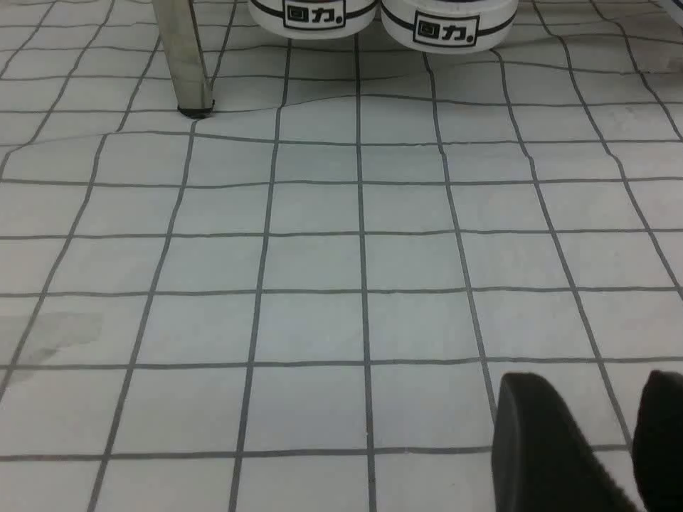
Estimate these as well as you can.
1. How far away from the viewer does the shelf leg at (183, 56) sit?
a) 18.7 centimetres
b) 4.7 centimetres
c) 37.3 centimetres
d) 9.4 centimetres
c)
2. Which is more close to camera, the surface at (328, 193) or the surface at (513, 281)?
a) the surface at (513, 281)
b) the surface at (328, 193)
a)
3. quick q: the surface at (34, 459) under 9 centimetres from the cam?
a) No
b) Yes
a)
